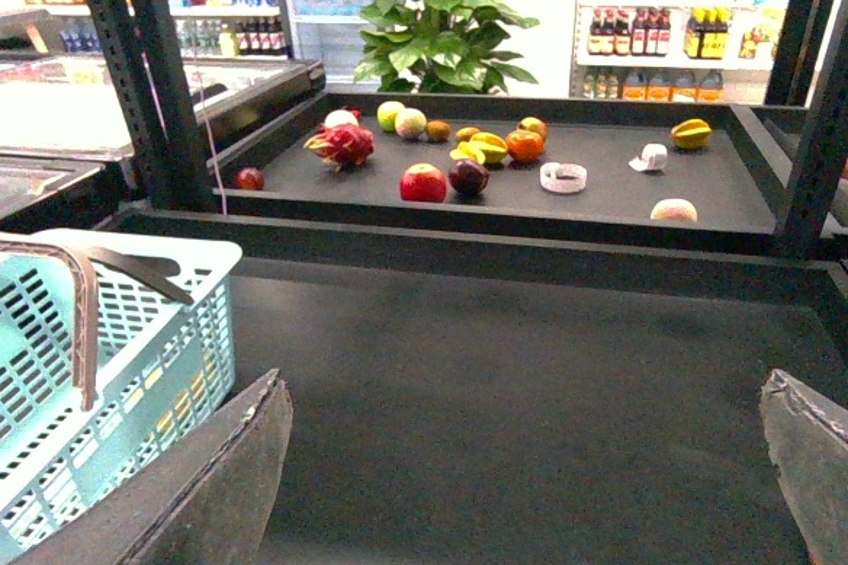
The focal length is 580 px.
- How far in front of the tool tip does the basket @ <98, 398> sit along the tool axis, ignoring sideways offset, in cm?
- Estimated 24.3 cm.
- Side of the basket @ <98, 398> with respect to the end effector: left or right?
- That's left.
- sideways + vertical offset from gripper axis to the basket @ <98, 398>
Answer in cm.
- Move the gripper 28.6 cm left and 24.2 cm down.
